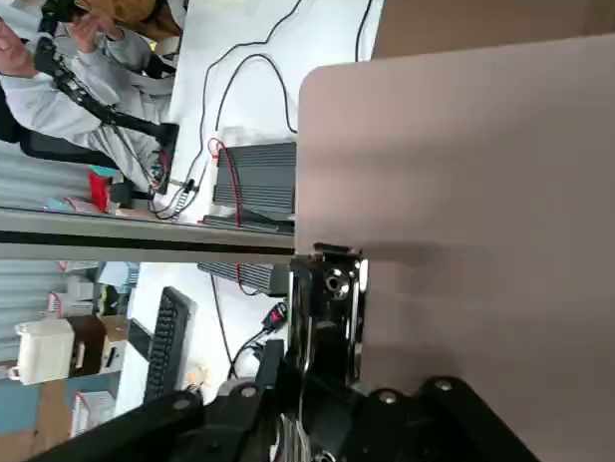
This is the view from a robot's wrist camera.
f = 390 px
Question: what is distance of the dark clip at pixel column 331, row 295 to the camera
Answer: ~11.7 centimeters.

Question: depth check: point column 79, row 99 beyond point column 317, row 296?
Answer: Yes.

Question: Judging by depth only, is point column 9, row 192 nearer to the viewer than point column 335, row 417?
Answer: No.

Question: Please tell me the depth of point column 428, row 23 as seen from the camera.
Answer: ~54.9 centimeters.

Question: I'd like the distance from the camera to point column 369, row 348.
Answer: ~12.1 centimeters.

